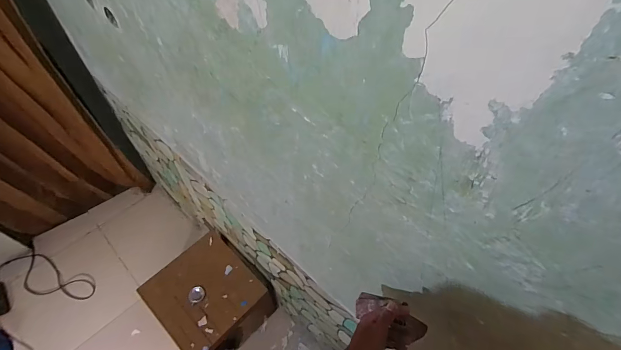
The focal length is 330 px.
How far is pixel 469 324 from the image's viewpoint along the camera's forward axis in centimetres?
59.7

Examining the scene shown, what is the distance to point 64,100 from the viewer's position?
151.2 cm

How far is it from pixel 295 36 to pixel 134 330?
191.0 cm

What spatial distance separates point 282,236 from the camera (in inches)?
43.57

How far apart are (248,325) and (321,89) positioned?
1.697 meters

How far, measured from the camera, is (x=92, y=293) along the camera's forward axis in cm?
188.6

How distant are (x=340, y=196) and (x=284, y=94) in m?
0.218

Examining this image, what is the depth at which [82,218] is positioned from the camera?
207.5 centimetres

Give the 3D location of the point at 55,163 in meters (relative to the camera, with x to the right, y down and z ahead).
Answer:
(-1.489, -0.066, 1.943)

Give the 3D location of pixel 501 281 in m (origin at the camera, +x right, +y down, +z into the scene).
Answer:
(0.271, 0.151, 0.471)

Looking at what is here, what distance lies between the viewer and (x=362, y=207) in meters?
0.612

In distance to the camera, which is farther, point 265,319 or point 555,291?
point 265,319

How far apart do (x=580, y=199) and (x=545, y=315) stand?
0.754ft

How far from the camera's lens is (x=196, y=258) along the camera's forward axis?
1.665 metres

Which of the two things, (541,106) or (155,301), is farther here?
(155,301)

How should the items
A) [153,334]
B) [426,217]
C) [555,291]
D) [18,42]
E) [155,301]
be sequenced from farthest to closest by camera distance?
[153,334] > [155,301] > [18,42] > [426,217] > [555,291]

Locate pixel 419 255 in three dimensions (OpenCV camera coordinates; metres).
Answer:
(0.189, 0.139, 0.579)

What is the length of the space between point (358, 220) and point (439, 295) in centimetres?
20.0

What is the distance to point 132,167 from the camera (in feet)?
7.210

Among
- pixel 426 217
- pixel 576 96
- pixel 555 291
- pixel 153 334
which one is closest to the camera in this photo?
pixel 576 96

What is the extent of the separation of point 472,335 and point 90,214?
7.392 feet

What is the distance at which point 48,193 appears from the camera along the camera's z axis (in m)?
1.970

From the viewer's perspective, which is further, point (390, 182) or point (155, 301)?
point (155, 301)
